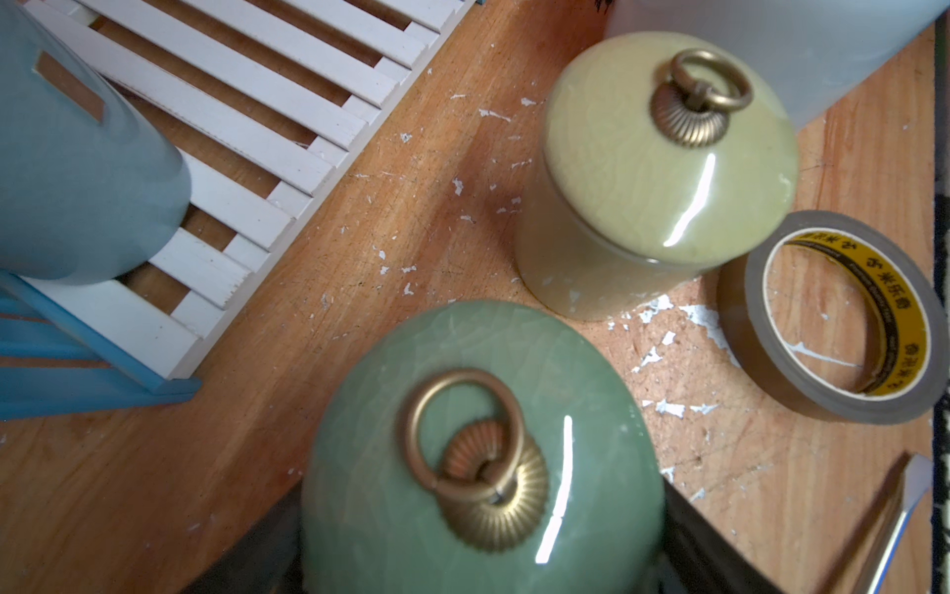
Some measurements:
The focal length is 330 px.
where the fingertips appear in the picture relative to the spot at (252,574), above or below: above
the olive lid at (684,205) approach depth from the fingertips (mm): 29
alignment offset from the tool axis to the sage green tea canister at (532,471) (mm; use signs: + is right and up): (9, 36)
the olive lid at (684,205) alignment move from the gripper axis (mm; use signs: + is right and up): (56, 65)
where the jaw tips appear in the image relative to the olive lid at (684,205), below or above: below
